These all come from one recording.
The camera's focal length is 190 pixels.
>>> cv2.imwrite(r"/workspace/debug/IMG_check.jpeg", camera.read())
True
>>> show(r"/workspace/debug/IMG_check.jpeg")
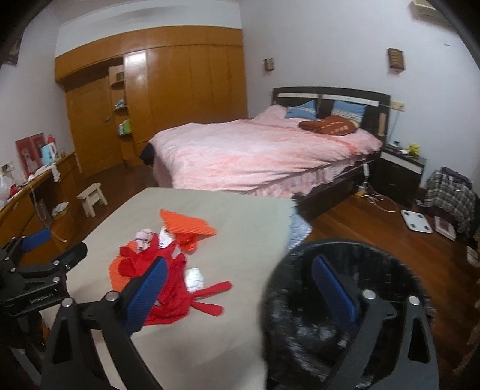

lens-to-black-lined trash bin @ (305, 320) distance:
0.34 m.
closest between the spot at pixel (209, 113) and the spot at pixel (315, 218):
The spot at pixel (315, 218).
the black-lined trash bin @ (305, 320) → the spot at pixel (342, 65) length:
2.55 m.
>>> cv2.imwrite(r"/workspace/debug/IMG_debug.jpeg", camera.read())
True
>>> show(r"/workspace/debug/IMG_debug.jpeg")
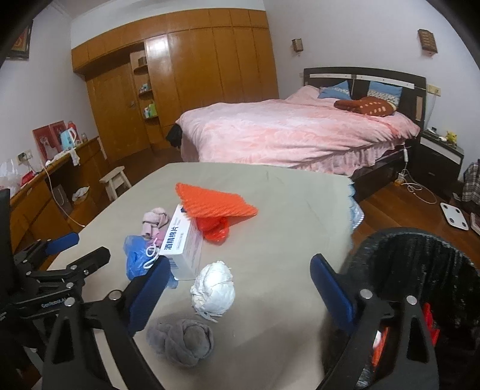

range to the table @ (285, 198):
0.34 m.
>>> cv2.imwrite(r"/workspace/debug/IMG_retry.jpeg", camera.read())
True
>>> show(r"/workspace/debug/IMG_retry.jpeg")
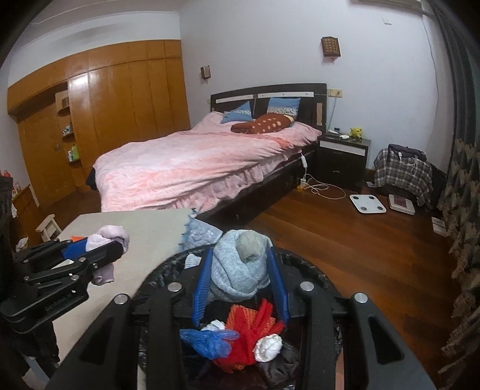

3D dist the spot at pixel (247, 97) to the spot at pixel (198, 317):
2.69 m.
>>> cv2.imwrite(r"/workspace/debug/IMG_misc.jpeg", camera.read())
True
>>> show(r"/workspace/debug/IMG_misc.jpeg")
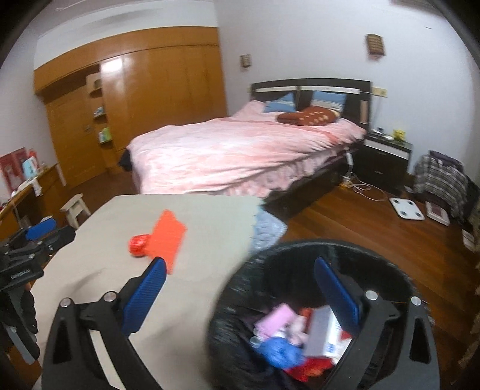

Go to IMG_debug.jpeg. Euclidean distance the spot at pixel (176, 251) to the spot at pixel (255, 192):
0.22 m.
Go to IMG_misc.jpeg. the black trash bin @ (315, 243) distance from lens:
0.33 m.
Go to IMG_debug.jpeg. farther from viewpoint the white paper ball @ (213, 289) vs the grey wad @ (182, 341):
The white paper ball.
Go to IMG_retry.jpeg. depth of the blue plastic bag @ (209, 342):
0.30 m.
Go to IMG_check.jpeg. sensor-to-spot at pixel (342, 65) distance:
1.52 m.
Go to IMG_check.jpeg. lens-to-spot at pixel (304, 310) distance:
0.37 m.
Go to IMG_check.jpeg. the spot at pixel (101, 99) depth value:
2.32 m.
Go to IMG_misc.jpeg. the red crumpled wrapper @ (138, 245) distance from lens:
0.32 m.
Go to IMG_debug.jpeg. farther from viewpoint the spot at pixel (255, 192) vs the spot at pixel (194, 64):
The spot at pixel (194, 64).
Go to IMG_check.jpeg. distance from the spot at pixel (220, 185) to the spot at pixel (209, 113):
2.95 m.
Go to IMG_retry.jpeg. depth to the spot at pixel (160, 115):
3.03 m.
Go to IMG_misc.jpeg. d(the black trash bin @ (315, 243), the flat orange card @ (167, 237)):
0.28 m.
